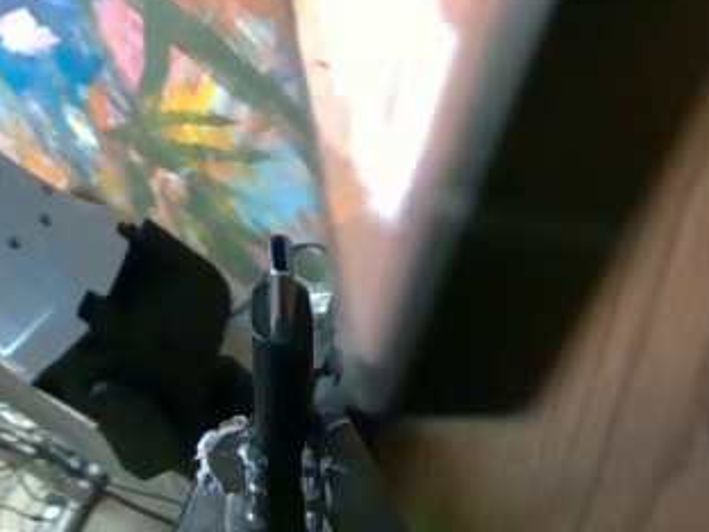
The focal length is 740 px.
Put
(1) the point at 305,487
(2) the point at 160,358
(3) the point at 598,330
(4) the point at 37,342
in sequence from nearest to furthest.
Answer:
(1) the point at 305,487 < (4) the point at 37,342 < (2) the point at 160,358 < (3) the point at 598,330

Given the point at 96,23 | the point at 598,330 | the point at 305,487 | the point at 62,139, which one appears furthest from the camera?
the point at 62,139

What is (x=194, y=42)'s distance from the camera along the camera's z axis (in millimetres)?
1066

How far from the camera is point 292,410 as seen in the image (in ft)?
0.296

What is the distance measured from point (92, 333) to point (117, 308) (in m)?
0.016

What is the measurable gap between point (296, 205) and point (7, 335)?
104.0 cm

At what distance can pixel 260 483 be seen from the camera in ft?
0.269

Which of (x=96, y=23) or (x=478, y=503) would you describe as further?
(x=96, y=23)

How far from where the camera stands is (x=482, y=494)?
1.115ft

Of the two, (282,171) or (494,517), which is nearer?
(494,517)

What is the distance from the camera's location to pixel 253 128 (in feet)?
3.884

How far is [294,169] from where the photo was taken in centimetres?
123.2

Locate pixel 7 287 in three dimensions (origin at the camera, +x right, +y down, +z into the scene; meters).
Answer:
(-0.141, 0.009, 0.286)

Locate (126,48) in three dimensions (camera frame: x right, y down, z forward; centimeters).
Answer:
(-37.0, -35.1, 113.8)

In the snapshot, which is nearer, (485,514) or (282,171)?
(485,514)

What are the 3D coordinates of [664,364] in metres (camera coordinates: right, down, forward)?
(0.124, 0.039, 0.320)

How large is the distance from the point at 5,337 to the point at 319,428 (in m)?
0.245

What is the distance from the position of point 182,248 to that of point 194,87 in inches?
34.40

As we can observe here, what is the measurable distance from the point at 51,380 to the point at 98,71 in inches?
41.26

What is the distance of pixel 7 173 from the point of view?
0.294 m

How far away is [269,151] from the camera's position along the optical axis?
1.215 meters

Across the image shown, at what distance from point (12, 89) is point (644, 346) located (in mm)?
1391

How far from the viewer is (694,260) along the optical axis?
0.341m
